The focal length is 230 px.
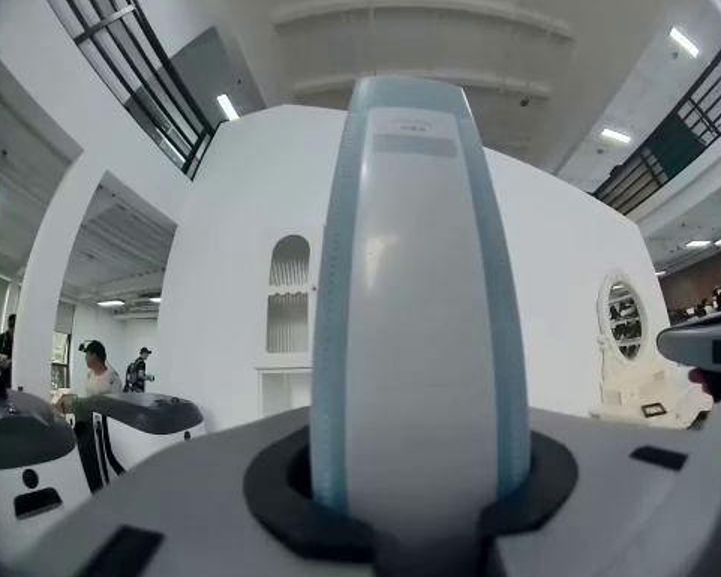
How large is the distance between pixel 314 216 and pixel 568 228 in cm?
176.9

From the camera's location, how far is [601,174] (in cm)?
287.4

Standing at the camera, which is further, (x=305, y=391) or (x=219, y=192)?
(x=219, y=192)

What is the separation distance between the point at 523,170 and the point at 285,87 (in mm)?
4182

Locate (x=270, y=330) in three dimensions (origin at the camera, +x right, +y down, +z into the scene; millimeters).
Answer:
(-377, 175, 936)

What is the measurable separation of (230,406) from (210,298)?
25.89 inches

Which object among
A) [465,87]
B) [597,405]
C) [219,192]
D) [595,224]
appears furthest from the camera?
[465,87]

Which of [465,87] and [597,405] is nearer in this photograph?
[597,405]

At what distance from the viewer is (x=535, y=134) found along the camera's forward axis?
122.28 inches

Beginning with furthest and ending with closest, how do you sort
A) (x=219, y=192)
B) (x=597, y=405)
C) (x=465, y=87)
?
1. (x=465, y=87)
2. (x=219, y=192)
3. (x=597, y=405)

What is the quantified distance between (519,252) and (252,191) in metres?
1.908

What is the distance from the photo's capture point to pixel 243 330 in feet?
4.124

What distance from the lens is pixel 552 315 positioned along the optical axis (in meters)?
1.016

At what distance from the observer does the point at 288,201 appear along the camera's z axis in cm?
148.3

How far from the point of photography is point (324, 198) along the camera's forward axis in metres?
1.442

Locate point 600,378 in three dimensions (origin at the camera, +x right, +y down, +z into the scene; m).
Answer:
(1.401, 0.583, 0.854)

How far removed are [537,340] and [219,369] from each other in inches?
70.75

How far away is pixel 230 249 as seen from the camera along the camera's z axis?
1.447 metres

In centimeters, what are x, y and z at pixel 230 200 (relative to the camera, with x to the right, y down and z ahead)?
(-102.3, -66.0, 160.3)

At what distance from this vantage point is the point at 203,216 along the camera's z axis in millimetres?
1618

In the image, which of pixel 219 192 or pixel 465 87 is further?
pixel 465 87

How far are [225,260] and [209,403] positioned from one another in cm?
88.6

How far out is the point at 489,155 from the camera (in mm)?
1410
